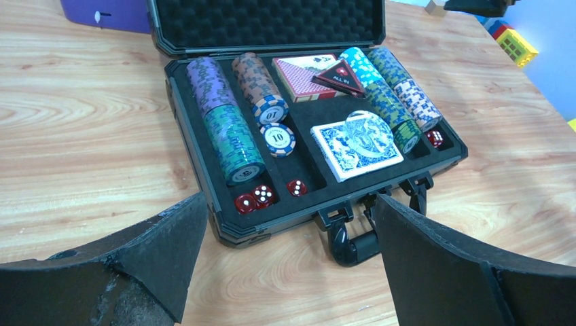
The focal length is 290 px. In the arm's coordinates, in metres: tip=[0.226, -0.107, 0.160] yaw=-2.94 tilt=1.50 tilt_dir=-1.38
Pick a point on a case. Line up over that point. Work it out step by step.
Case: at (219, 28)
Where the gripper would land: (246, 275)
Error right in the picture ≈ -0.069 m
Error up in the picture ≈ 0.263 m
Picture right, in the arm's axes = (cos(yaw), sin(yaw)) = (cos(-2.94), sin(-2.94)) = (-0.980, -0.200)
Picture up, in the arm's axes = (-sin(yaw), cos(yaw)) = (0.200, -0.980)
Move = error right * picture right + error up * picture up = -0.069 * (-0.980, -0.200) + 0.263 * (0.200, -0.980) = (0.120, -0.244) m
Target = tip + move = (0.226, -0.107) + (0.120, -0.244) = (0.346, -0.351) m
Distance to move = sqrt(0.120^2 + (-0.244)^2) = 0.272 m
Lined up to begin with (within 0.02 m)? 0.272 >= 0.02, so no
